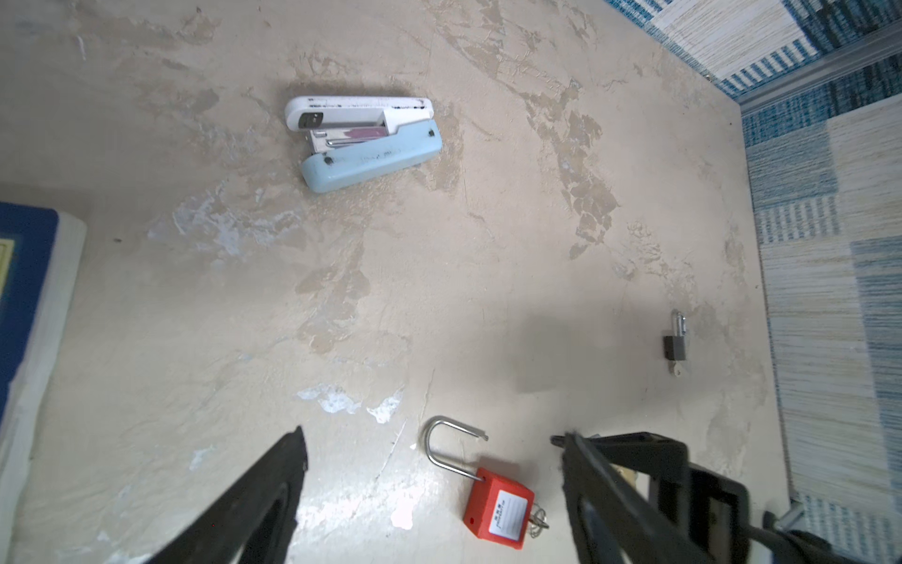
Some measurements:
How far does the camera sit from the red padlock seen at <499, 506> (centimetres)? Leave out the unit.
23.5
What two moves in the plane at right angles to the fingers would put the TCP in line with the red padlock seen at <499, 506> (centimetres)? Leave out the unit. Count right and up as positive.
(5.1, -16.3)
